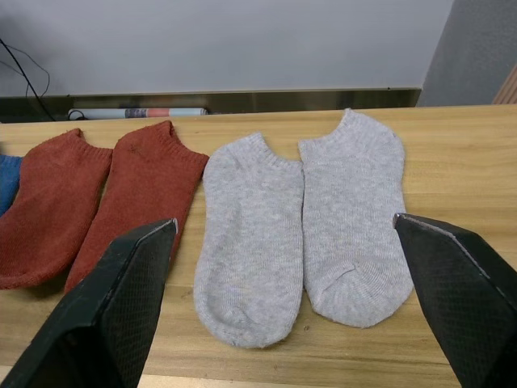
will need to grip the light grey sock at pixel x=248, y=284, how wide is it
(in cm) 7.6 centimeters
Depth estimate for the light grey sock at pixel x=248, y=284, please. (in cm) 22.2 centimeters
